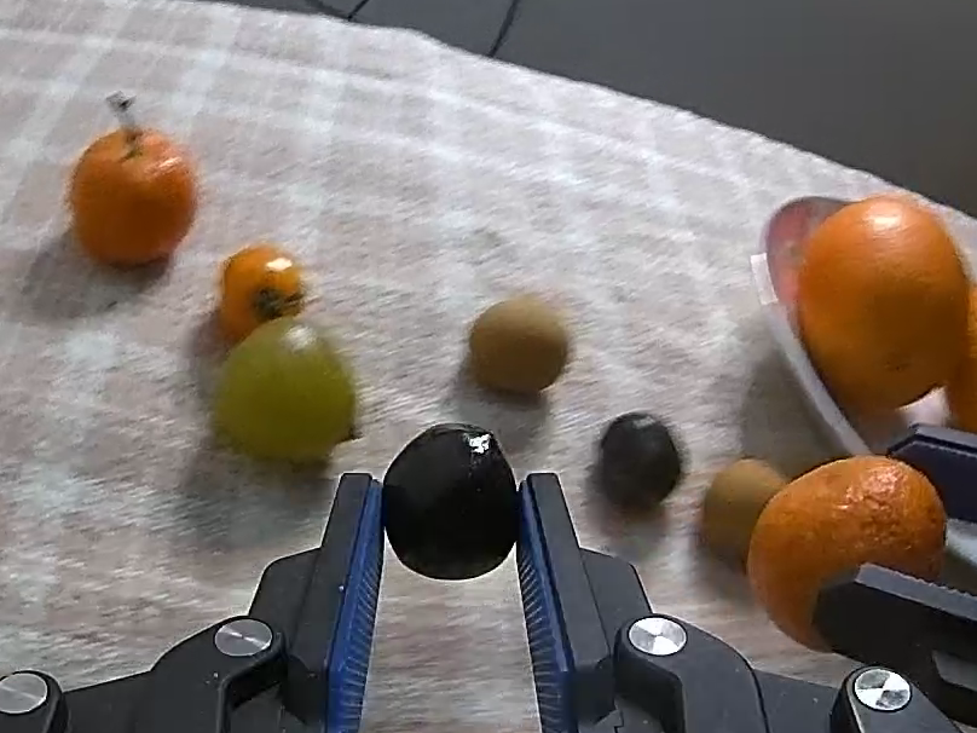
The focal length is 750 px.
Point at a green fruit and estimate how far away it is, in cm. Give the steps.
Position in the image: (285, 398)
Opposite edges: (279, 460), (297, 319)
Apparent size = √((297 − 279)² + (460 − 319)²) = 142 px
Actual size ≈ 3.1 cm
Distance from the camera = focal length × actual size ÷ apparent size = 750 × 3.1 ÷ 142 = 16.4 cm
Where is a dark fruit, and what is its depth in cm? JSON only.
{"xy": [447, 485], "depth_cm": 11.4}
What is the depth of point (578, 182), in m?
0.28
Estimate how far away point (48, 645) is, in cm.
11.6
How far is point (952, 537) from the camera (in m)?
0.16
